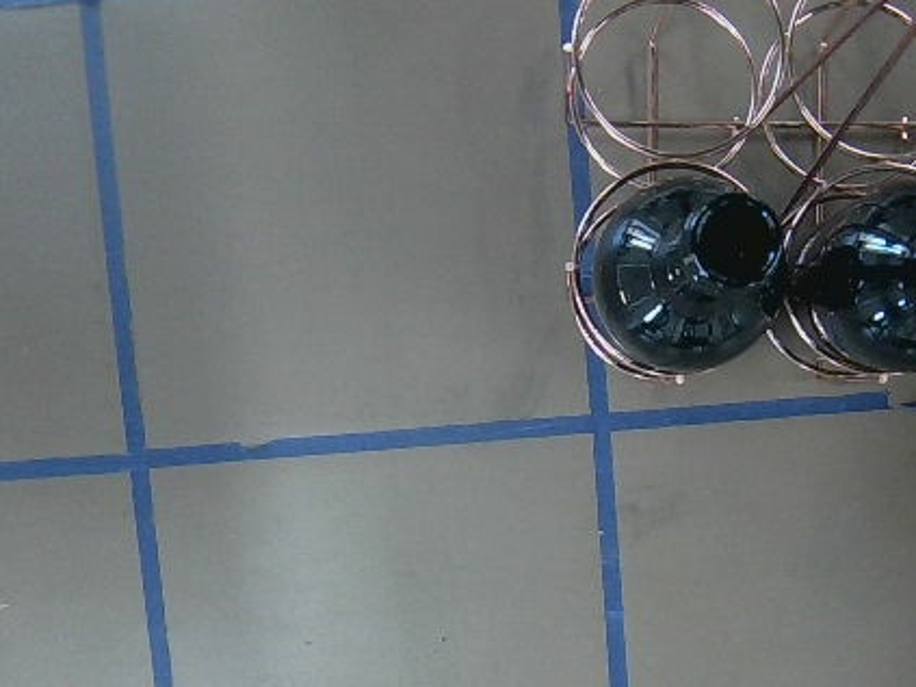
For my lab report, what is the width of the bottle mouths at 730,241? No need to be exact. around 3 centimeters
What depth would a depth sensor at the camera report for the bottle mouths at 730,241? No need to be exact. around 33 centimeters
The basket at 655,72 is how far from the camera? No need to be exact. around 51 centimeters
